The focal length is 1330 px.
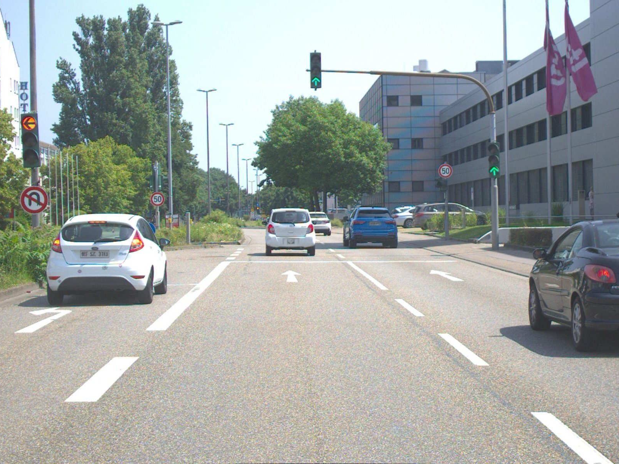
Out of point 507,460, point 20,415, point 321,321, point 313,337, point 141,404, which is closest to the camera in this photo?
point 507,460

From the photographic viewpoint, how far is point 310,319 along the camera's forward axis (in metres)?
17.8

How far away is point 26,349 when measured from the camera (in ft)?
46.9

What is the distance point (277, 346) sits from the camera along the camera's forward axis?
14.4 metres

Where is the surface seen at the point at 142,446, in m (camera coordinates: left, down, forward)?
(1.07, 1.37, 8.54)

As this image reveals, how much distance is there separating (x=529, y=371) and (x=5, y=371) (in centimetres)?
488

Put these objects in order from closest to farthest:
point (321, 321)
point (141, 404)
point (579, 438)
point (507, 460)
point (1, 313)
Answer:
point (507, 460), point (579, 438), point (141, 404), point (321, 321), point (1, 313)

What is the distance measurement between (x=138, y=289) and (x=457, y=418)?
12.5m

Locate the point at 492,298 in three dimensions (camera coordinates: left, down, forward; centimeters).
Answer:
(-301, 109, 2182)

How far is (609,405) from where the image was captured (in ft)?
33.4

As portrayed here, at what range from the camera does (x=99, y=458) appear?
8.02m

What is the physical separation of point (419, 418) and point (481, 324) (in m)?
7.63

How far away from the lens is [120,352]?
45.6ft

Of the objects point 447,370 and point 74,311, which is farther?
point 74,311

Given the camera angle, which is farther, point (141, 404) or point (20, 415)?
point (141, 404)

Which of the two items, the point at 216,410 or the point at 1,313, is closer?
the point at 216,410

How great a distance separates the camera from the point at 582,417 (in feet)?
31.7

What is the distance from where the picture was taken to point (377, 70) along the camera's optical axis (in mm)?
42683

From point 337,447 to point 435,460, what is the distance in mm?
709

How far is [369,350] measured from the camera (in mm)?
14000

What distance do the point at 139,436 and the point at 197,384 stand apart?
259 cm

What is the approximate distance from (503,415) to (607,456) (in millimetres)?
1738

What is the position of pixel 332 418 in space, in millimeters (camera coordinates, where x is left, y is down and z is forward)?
(-169, 1342, 9627)
